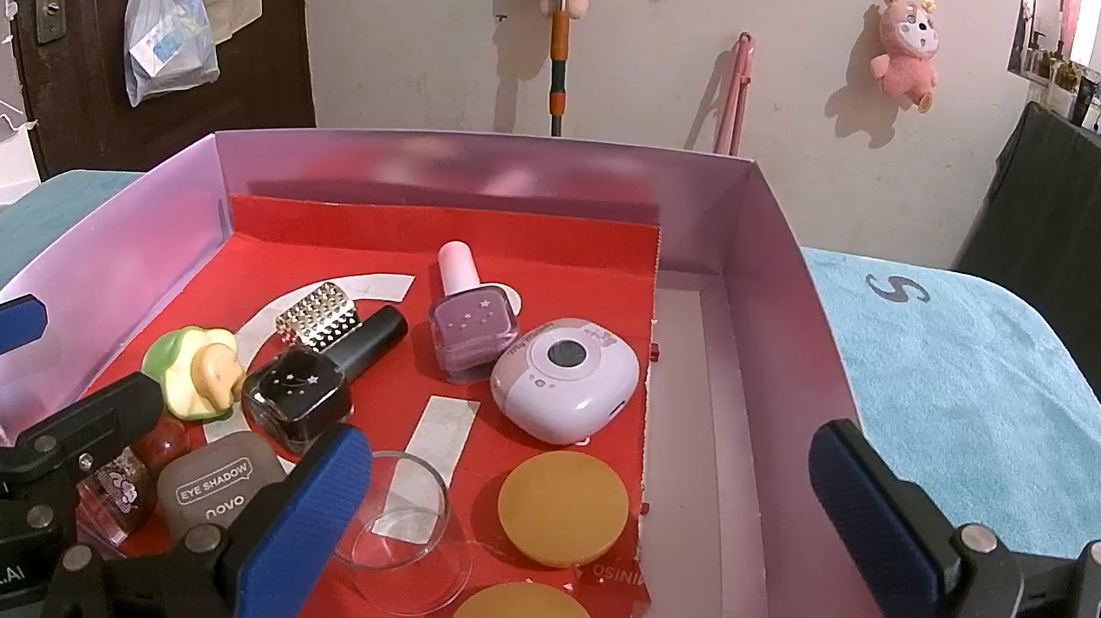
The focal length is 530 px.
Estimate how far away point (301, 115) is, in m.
1.21
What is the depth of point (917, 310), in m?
0.27
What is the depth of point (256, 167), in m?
0.27
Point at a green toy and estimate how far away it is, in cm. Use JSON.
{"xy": [192, 370], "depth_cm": 15.7}
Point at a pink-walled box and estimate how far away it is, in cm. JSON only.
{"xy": [770, 279], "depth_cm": 20.0}
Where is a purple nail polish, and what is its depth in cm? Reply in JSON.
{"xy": [468, 323], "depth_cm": 20.8}
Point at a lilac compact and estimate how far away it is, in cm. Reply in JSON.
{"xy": [565, 380], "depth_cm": 17.7}
